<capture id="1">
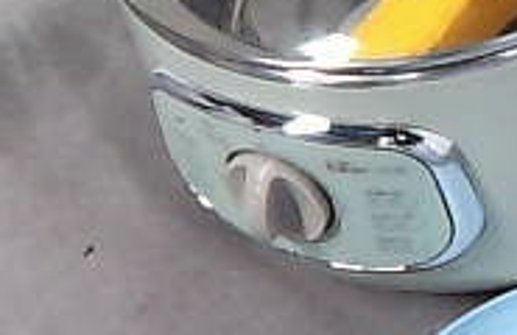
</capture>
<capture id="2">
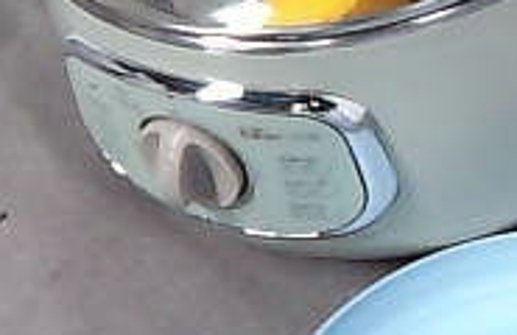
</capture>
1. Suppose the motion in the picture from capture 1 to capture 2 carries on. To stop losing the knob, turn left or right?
left
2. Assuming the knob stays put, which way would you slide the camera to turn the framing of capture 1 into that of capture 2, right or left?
right
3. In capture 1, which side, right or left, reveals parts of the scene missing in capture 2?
left
